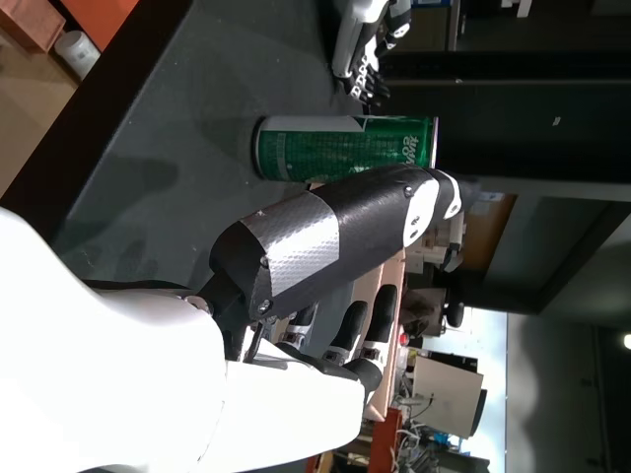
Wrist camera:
Query: Tell me how far into the scene the spot at [306, 120] sits, measured from the camera.
Result: roughly 283 millimeters
Query: Out of the spot at [389, 142] and the spot at [153, 271], which is closer in?
Result: the spot at [153, 271]
Query: How far from the camera would you say the spot at [53, 173] is?
Result: roughly 158 millimeters
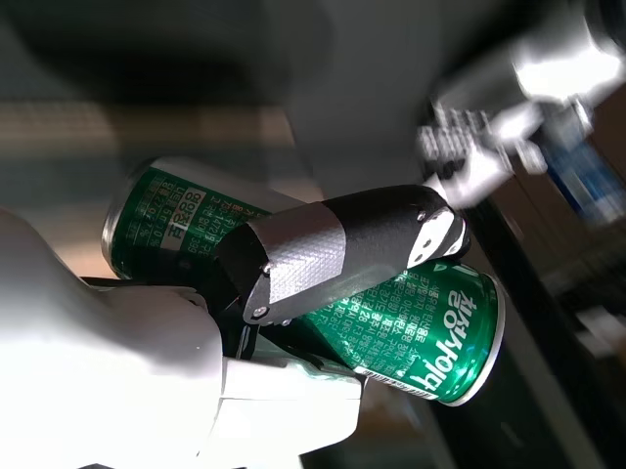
Query: Tell me how far into the scene the spot at [146, 115] sits, measured from the camera.
Result: roughly 232 millimeters
Query: Out of the spot at [513, 21] and the spot at [91, 167], which is closer in?
Result: the spot at [91, 167]
Query: How far from the camera would you say the spot at [412, 143] is?
Result: roughly 411 millimeters
